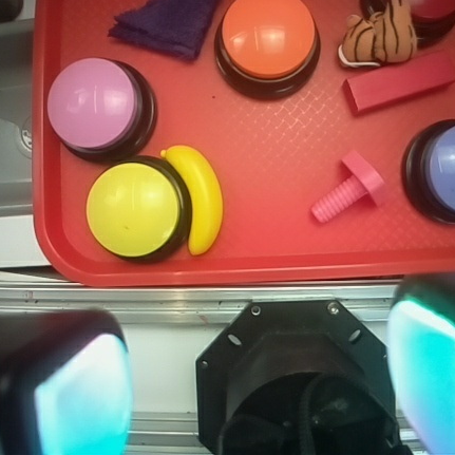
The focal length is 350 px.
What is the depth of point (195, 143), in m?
0.290
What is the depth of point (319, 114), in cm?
29.3
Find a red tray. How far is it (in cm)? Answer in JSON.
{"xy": [276, 153], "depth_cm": 29.1}
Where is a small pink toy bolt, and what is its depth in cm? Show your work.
Position in the image: (365, 181)
Edges: (320, 222), (373, 169)
Apparent size = √((373 − 320)² + (222 − 169)²) = 75 px
True size ≈ 5.8 cm
Depth = focal length × true size / apparent size = 350 × 5.8 / 75 = 27.1 cm
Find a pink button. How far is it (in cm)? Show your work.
Position in the image: (93, 93)
Edges: (92, 58), (92, 149)
Apparent size = 149 − 58 = 91 px
True size ≈ 7.0 cm
Depth = focal length × true size / apparent size = 350 × 7.0 / 91 = 26.9 cm
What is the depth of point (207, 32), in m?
0.292
